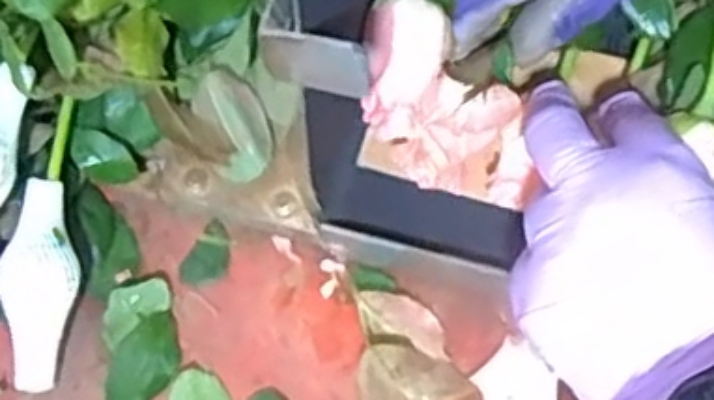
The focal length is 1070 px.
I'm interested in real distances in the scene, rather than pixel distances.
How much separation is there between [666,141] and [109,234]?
0.235m

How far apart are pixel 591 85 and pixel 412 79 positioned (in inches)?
3.71

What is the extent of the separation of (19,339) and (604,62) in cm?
26.6

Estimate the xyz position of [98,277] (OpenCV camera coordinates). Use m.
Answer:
(-0.110, 0.033, 0.455)

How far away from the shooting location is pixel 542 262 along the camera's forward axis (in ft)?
1.142

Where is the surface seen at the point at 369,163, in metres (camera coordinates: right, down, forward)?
(0.005, -0.015, 0.441)

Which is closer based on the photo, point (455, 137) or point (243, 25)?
point (455, 137)

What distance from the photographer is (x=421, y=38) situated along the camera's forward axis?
15.77 inches

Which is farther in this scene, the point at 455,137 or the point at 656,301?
the point at 455,137

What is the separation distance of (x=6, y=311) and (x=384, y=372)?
152 mm

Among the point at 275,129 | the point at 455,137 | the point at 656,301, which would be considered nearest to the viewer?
the point at 656,301

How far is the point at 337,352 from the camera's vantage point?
1.442 feet

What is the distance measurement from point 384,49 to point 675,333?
5.87 inches

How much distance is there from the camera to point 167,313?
438 millimetres

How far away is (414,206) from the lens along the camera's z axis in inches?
17.15

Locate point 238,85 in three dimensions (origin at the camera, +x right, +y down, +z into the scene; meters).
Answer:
(-0.049, -0.047, 0.435)

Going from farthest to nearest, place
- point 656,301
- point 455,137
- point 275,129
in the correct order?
point 275,129 → point 455,137 → point 656,301

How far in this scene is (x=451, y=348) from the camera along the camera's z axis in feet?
1.439

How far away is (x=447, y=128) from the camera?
1.324 feet

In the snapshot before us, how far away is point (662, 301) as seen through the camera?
326mm

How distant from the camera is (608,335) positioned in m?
0.334

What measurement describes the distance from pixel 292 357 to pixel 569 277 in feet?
0.465
